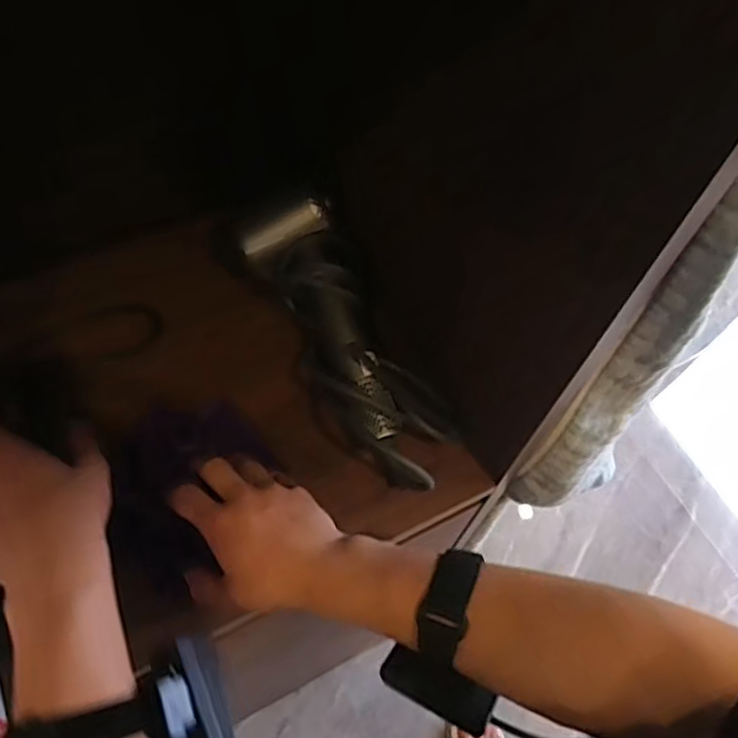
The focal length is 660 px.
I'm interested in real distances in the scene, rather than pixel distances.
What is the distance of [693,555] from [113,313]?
1362 millimetres

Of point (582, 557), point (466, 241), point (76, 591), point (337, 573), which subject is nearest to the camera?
point (76, 591)

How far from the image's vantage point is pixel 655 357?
38.6 centimetres

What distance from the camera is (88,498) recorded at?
37.9 cm

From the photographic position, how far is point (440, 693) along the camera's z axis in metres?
0.39

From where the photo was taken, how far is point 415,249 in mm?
537

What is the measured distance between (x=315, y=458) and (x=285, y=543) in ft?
0.46

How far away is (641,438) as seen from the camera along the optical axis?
1.59 meters

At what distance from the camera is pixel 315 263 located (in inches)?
22.35

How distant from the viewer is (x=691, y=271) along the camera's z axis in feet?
1.05

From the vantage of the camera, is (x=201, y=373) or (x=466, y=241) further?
(x=201, y=373)

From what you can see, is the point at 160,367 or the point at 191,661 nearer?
the point at 191,661

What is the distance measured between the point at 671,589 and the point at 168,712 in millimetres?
1405

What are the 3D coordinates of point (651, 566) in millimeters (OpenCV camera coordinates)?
(622, 435, 1446)

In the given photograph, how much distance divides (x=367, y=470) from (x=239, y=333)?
16.8 centimetres

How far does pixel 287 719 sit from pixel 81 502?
1.04m

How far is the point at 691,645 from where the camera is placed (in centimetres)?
30.8

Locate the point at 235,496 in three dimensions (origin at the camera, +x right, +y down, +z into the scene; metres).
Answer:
(-0.089, 0.085, 0.438)

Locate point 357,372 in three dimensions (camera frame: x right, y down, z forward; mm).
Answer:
(-9, 3, 532)

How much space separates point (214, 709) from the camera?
1.124 ft

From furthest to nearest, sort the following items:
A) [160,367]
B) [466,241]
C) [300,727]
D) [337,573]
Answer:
1. [300,727]
2. [160,367]
3. [466,241]
4. [337,573]

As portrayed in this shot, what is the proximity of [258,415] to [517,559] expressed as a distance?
1.03 metres

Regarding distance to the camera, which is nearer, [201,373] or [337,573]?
[337,573]
